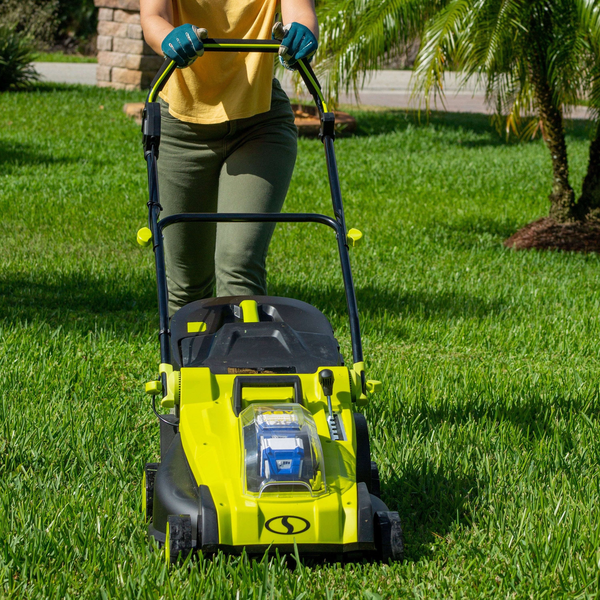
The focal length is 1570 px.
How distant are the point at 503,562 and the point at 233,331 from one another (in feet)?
3.11

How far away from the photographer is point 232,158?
561 cm

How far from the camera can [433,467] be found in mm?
5270

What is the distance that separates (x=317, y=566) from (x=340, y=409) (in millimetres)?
405

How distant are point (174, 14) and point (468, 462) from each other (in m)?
1.89

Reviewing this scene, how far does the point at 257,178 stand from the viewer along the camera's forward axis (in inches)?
213

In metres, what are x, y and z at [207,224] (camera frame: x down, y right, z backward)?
(-0.28, -0.35, -5.89)

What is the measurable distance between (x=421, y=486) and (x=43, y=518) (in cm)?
130

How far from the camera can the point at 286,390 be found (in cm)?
400

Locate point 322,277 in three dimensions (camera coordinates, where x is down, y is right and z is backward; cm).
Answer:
(-16, 16, -1099)

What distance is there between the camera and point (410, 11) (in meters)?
12.4

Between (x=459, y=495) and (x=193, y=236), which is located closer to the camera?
(x=459, y=495)

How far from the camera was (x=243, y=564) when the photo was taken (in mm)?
3676

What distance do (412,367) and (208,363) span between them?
11.8ft

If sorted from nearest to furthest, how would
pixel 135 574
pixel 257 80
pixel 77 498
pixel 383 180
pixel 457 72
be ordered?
pixel 135 574, pixel 77 498, pixel 257 80, pixel 457 72, pixel 383 180

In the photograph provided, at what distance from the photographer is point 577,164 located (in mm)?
23141

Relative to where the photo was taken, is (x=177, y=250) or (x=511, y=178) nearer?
(x=177, y=250)

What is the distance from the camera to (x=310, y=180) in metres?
18.2

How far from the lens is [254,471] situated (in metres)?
3.61

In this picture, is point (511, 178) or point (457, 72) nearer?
point (457, 72)

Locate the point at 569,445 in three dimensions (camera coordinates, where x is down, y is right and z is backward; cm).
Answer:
(54, 99, -579)

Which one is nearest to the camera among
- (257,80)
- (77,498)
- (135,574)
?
(135,574)

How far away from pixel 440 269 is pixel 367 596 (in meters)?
8.39
